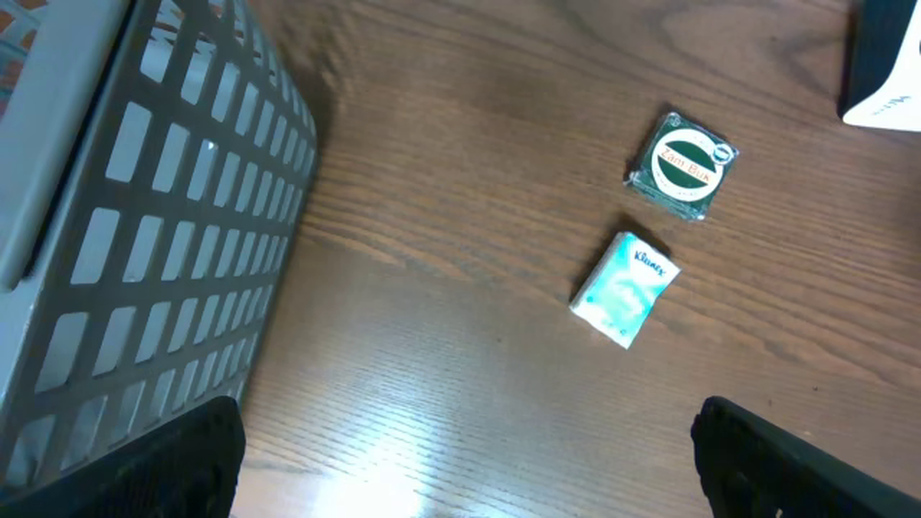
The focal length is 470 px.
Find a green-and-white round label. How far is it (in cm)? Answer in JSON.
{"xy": [688, 157], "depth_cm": 35.7}
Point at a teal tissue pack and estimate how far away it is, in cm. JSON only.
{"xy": [635, 274], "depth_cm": 34.8}
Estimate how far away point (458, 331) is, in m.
0.380
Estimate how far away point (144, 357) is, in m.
0.203
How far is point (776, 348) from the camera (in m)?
0.375
